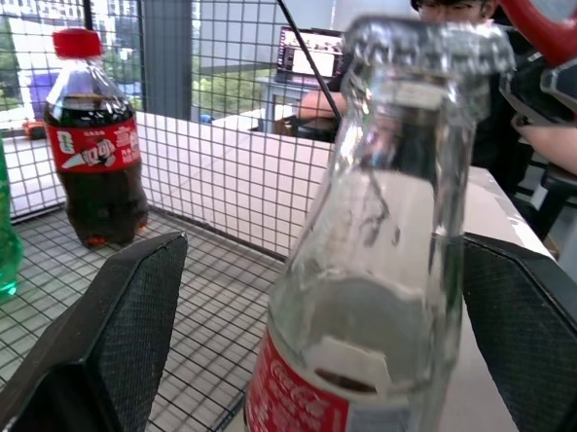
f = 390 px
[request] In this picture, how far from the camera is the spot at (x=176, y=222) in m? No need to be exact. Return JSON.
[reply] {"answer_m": 0.34}
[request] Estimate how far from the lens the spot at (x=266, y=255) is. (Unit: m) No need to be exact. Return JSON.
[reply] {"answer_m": 0.31}
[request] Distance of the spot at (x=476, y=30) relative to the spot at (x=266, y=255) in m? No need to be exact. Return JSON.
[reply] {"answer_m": 0.25}
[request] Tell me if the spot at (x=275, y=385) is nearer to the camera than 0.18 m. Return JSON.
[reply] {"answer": true}
